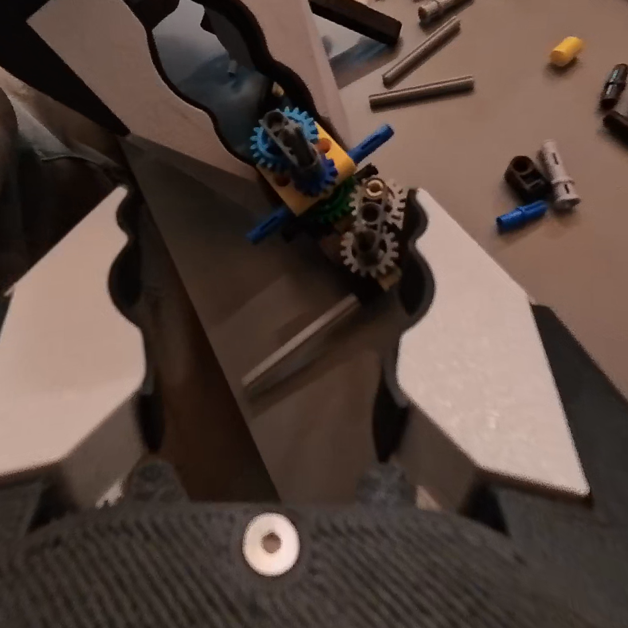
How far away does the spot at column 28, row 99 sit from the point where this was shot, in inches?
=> 8.7 in
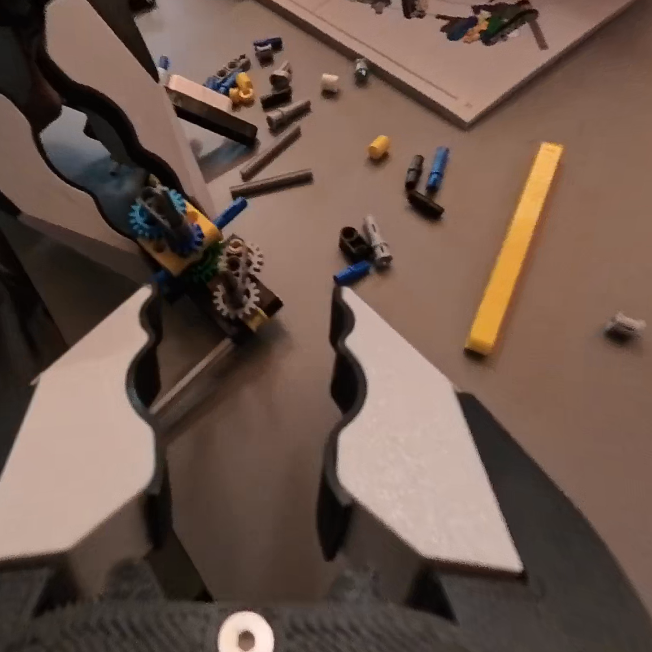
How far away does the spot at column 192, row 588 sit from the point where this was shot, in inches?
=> 5.8 in
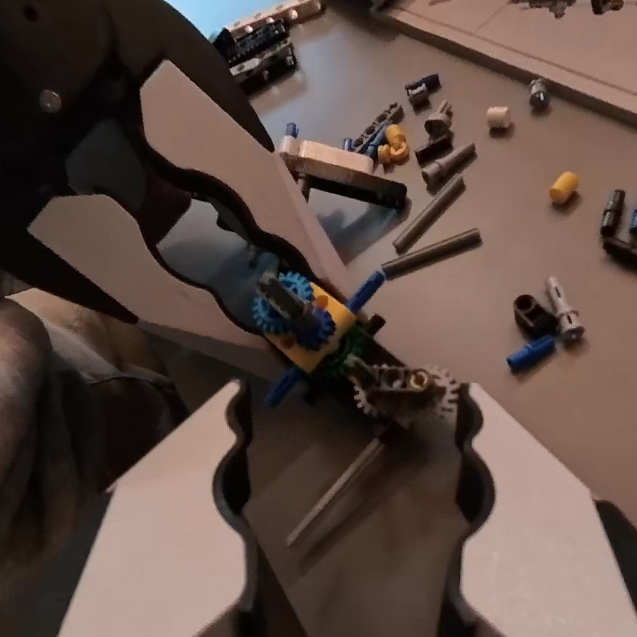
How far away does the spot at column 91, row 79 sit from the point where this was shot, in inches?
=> 6.8 in
